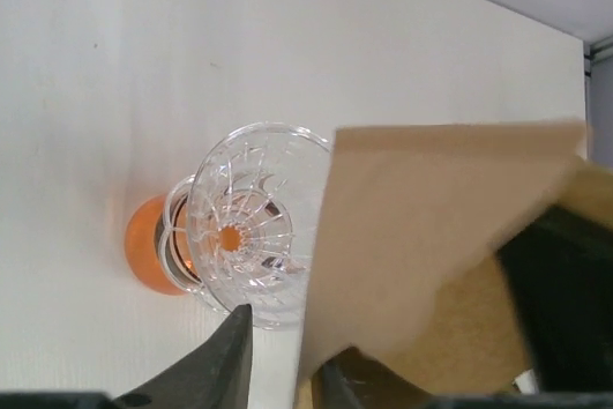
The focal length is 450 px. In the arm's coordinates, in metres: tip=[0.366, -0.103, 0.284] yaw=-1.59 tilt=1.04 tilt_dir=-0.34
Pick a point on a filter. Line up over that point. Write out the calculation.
Filter: pixel (432, 213)
Where the gripper would land: (134, 304)
Gap right in the picture ≈ 0.021 m
Gap up in the picture ≈ 0.027 m
Picture right, in the arm's axes = (cos(yaw), sin(yaw)) = (cos(-1.59), sin(-1.59)) = (-0.019, -1.000)
Picture up, in the arm's axes = (-sin(yaw), cos(yaw)) = (1.000, -0.019)
Move = gap right × picture right + gap up × picture up = 0.021 × (-0.019, -1.000) + 0.027 × (1.000, -0.019) = (0.027, -0.022) m
Target = tip + move = (0.366, -0.103) + (0.027, -0.022) = (0.393, -0.125) m
Length of the move = √(0.027² + (-0.022)²) = 0.035 m
Already lined up (within 0.02 m)? 0.035 ≥ 0.02, so no
